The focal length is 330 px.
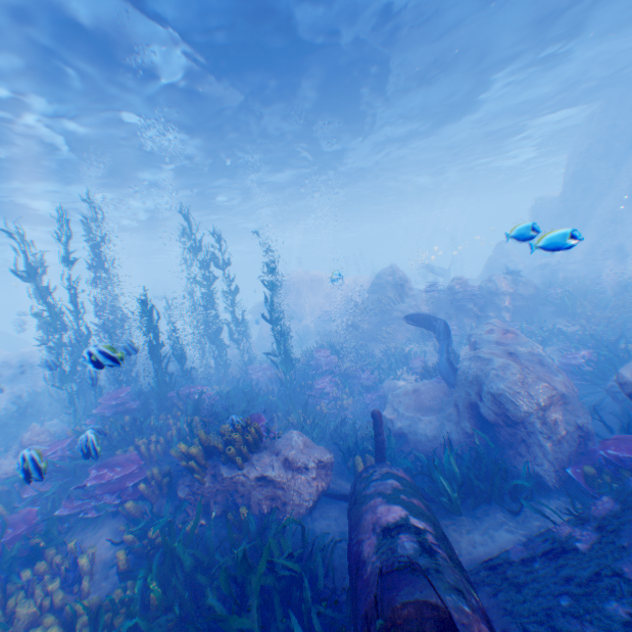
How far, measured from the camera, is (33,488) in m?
7.92

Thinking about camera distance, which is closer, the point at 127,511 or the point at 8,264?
the point at 127,511

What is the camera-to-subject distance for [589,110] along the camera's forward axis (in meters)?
22.2

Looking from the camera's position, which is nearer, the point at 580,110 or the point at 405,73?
the point at 405,73

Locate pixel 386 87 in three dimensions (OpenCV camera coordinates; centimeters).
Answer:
(324, -1057, 1501)

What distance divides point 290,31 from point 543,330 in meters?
14.7

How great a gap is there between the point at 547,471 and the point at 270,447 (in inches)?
215

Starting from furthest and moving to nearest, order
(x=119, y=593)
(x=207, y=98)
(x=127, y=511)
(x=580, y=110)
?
(x=580, y=110)
(x=207, y=98)
(x=127, y=511)
(x=119, y=593)

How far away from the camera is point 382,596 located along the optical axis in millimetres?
3110

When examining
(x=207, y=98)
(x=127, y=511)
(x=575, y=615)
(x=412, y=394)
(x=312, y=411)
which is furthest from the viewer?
(x=207, y=98)

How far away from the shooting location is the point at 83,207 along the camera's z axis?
2389 cm

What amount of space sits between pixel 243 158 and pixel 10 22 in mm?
12217

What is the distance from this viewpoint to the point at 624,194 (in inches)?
846

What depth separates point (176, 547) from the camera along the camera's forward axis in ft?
17.1

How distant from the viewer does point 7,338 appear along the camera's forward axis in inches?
1335

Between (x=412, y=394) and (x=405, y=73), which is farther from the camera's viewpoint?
(x=405, y=73)

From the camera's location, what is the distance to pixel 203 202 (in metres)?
27.7

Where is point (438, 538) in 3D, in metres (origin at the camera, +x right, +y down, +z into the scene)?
(1.47, 2.67, 3.97)

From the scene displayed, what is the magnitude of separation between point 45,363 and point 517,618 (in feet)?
39.0

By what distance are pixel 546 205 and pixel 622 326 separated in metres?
19.7

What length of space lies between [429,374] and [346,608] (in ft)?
28.3

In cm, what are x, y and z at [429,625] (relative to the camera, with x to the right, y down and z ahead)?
(97, 265, 284)

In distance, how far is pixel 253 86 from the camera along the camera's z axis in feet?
43.4
